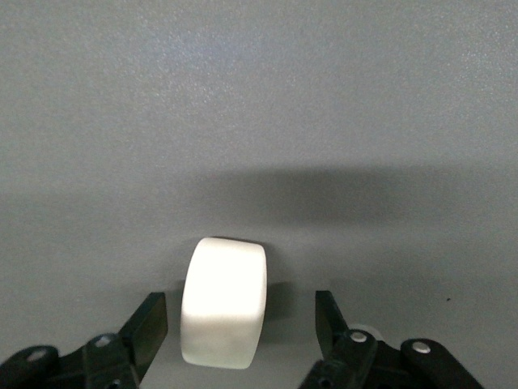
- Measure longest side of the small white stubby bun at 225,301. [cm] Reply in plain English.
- Along its longest axis, the small white stubby bun at 225,301 measures 5.8 centimeters.
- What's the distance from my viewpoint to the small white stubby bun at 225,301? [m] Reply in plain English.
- Along the camera's viewing axis, the small white stubby bun at 225,301 is 0.134 meters out.
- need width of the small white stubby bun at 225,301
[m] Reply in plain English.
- The estimated width of the small white stubby bun at 225,301 is 0.037 meters.
